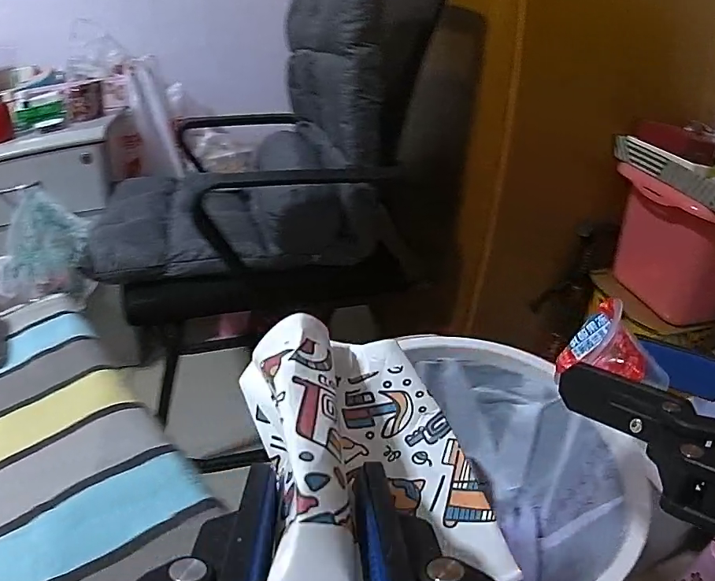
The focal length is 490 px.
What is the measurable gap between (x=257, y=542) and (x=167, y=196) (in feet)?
2.638

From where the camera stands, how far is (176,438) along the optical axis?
89.9 cm

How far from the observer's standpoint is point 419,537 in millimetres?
84

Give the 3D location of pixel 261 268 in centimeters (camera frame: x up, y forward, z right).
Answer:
(3.1, 65.5, -13.1)

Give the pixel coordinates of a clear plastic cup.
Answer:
[605,345]

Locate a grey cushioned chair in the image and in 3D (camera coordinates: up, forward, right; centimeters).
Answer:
(290, 203), at (11.6, 63.2, -8.7)

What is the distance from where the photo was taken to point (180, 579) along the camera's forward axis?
0.215 feet

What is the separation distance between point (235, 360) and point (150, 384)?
0.698 ft

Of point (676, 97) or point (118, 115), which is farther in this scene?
point (118, 115)

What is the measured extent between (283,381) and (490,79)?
661 millimetres

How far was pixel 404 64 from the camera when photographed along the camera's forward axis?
595 mm

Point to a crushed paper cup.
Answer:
(321, 441)

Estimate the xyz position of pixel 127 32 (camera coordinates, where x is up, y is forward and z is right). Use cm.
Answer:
(72.3, 107.5, -59.2)

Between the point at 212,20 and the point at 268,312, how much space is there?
0.948 metres

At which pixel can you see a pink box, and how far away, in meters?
(683, 258), 0.605 meters

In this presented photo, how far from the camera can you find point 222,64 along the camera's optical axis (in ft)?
3.909

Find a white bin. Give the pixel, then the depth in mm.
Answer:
(632, 519), 237 mm

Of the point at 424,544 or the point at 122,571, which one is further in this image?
the point at 122,571

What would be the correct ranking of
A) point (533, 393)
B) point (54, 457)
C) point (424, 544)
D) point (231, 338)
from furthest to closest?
point (231, 338) > point (533, 393) > point (54, 457) > point (424, 544)

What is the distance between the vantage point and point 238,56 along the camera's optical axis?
1.195 metres

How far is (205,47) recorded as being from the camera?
3.801ft

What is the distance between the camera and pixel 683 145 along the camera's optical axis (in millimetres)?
590
